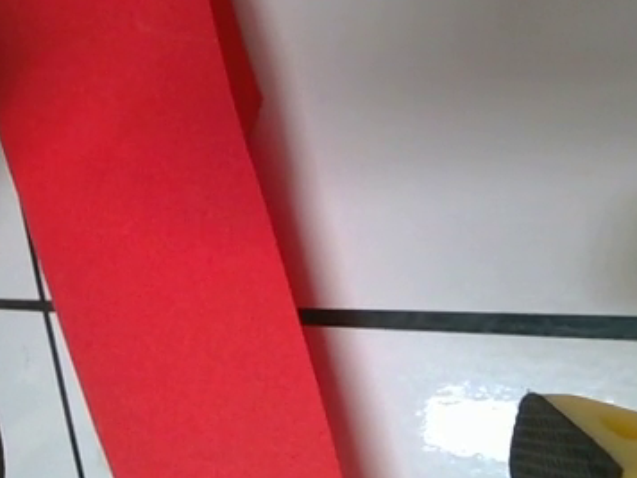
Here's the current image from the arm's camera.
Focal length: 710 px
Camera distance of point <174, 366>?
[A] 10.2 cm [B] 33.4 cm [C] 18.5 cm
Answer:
[C] 18.5 cm
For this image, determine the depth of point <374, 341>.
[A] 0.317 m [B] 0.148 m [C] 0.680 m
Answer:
[B] 0.148 m
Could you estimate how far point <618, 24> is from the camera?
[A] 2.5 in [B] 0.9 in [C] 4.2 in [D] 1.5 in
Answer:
[C] 4.2 in
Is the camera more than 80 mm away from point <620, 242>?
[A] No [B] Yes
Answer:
[B] Yes
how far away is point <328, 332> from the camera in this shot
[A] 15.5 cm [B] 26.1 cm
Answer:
[A] 15.5 cm
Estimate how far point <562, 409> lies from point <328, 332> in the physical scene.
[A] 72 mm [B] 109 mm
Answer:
[A] 72 mm
